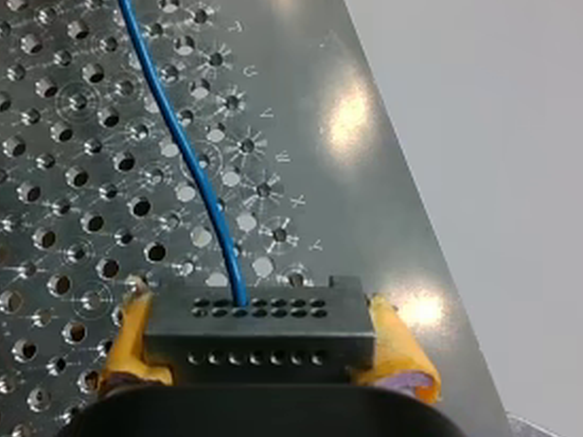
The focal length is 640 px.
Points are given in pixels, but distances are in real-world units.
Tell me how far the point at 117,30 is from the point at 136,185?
67mm

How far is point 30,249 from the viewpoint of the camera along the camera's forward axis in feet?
0.822

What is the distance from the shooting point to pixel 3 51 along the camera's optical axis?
10.31 inches

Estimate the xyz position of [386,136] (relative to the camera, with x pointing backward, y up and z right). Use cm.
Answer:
(-27.5, 3.5, 4.0)

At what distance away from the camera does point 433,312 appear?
0.265 metres

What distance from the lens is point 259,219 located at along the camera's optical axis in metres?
0.263

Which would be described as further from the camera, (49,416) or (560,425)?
(560,425)

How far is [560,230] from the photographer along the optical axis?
288mm

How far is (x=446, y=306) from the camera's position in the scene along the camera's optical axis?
0.266 m

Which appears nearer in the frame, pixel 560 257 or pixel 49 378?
pixel 49 378

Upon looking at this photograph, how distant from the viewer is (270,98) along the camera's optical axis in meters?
0.272

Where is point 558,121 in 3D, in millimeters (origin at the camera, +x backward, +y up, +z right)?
(-295, 43, 118)

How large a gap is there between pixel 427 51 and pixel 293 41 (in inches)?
2.41

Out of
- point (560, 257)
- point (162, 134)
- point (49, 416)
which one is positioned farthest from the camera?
point (560, 257)

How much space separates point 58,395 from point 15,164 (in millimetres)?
95

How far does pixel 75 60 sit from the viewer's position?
26.5cm

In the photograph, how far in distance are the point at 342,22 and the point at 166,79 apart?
0.080 metres

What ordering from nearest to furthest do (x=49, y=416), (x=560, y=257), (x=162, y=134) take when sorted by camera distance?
1. (x=49, y=416)
2. (x=162, y=134)
3. (x=560, y=257)

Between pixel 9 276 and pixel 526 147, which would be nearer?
pixel 9 276

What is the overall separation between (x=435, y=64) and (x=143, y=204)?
0.143 metres

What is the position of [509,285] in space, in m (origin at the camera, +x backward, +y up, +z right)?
(-0.282, -0.029, 0.094)

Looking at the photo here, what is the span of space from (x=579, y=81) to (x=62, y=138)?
0.230m

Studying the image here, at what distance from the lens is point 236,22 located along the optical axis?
27.6 cm
